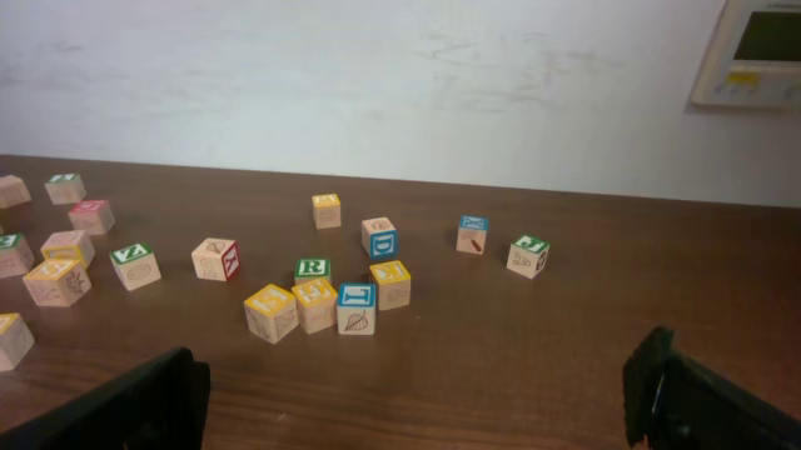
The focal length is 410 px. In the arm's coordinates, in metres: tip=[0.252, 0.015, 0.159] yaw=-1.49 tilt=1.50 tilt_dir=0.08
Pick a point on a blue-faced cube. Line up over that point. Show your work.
Blue-faced cube: pixel (357, 293)
Spot straight below the gripper: below the picture
Gap right in the picture: about -0.032 m
Gap up in the picture: about 0.205 m
Picture right, in the arm's axes = (cos(yaw), sin(yaw)) = (cos(-1.49), sin(-1.49)) = (0.081, -0.997)
Picture up, in the arm's axes = (-sin(yaw), cos(yaw)) = (0.997, 0.081)
Move = gap right * picture right + gap up * picture up = -0.032 * (0.081, -0.997) + 0.205 * (0.997, 0.081) = (0.202, 0.049) m
Goal = tip + move = (0.252, 0.015) + (0.202, 0.049) = (0.454, 0.064) m
Length of the move = sqrt(0.202^2 + 0.049^2) = 0.208 m
Lined up before moving (within 0.02 m)? 0.208 >= 0.02, so no
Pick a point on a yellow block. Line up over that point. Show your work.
Yellow block: pixel (270, 299)
Spot straight below the gripper: below the picture
Gap right in the picture: about -0.102 m
Gap up in the picture: about 0.195 m
Picture right, in the arm's axes = (cos(yaw), sin(yaw)) = (cos(-1.49), sin(-1.49)) = (0.081, -0.997)
Picture up, in the arm's axes = (-sin(yaw), cos(yaw)) = (0.997, 0.081)
Move = gap right * picture right + gap up * picture up = -0.102 * (0.081, -0.997) + 0.195 * (0.997, 0.081) = (0.186, 0.117) m
Goal = tip + move = (0.252, 0.015) + (0.186, 0.117) = (0.438, 0.132) m
Length of the move = sqrt(0.186^2 + 0.117^2) = 0.220 m
Lined up before moving (within 0.02 m)? 0.220 >= 0.02, so no
